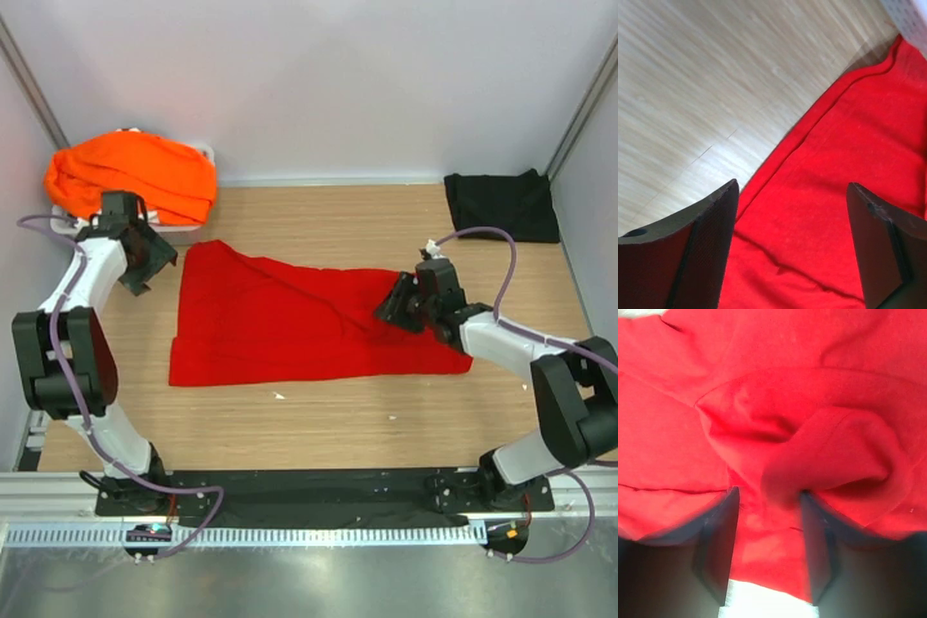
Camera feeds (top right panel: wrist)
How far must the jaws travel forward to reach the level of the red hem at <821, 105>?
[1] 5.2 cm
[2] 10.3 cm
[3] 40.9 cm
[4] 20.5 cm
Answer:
2
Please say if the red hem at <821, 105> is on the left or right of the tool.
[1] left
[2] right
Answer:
2
